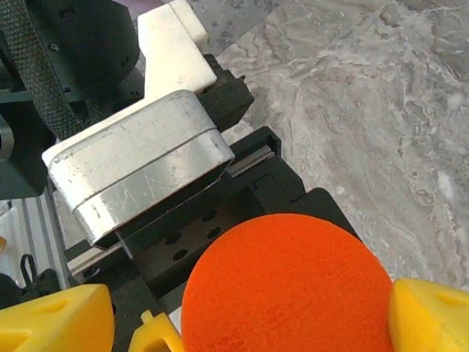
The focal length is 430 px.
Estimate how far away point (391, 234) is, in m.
0.46
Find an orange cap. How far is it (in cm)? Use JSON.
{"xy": [287, 296], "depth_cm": 9.6}
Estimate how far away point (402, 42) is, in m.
0.59
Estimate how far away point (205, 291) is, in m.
0.10
